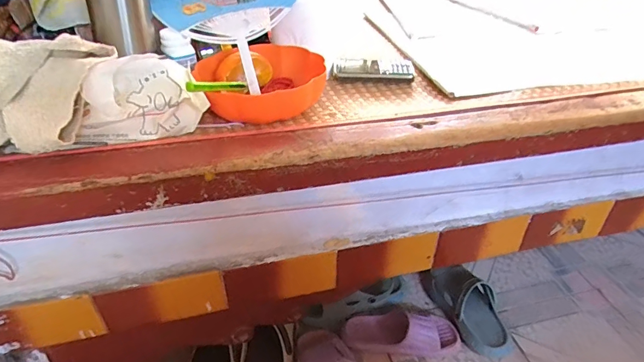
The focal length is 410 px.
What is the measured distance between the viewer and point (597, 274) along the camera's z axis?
3.531ft

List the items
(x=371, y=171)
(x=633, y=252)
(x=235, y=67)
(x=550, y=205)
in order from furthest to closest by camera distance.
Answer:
(x=633, y=252), (x=550, y=205), (x=235, y=67), (x=371, y=171)

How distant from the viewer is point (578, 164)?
1.894 ft

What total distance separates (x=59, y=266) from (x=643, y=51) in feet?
3.137

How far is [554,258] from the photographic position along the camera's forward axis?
1118 mm

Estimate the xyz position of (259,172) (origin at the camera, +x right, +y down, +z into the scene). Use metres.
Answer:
(-0.067, -0.009, 0.439)

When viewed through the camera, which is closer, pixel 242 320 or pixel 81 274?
pixel 81 274

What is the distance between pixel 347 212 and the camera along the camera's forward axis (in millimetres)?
542

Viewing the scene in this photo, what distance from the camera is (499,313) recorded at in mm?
992

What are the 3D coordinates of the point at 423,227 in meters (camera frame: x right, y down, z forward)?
(0.141, 0.064, 0.575)

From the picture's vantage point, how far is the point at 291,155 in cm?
44.6

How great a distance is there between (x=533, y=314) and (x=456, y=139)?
719mm

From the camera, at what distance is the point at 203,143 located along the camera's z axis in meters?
0.462

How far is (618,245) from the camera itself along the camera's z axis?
1135mm

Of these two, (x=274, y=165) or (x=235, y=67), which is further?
(x=235, y=67)

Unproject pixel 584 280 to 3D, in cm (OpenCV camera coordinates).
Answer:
(67.0, 25.4, 105.8)

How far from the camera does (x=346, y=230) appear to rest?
0.556 metres

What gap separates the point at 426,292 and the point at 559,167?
21.47 inches

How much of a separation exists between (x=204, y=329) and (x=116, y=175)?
28.1 cm

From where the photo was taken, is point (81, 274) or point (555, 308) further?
point (555, 308)

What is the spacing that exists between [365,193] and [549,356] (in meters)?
0.671

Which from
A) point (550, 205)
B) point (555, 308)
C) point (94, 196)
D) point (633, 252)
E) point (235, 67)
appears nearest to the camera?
point (94, 196)

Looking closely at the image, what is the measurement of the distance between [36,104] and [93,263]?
0.185m
